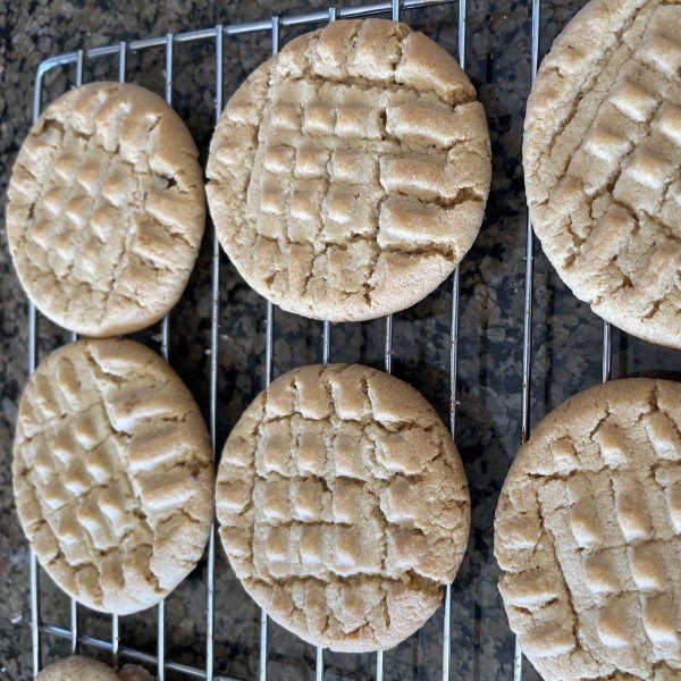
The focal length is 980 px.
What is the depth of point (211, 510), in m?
0.24
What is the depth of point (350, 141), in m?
0.23
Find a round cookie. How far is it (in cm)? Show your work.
Location: (350, 171)
Opposite edges: (286, 308), (415, 33)
Apparent size = √((415 - 286)² + (308 - 33)²) = 304 px
Physical size ≈ 7.0 cm
Distance from the camera = focal length · physical size / apparent size = 980 · 7.0 / 304 = 22.6 cm
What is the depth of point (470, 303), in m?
0.23
